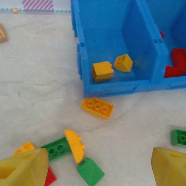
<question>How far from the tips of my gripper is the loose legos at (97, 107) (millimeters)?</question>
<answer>~243 millimeters</answer>
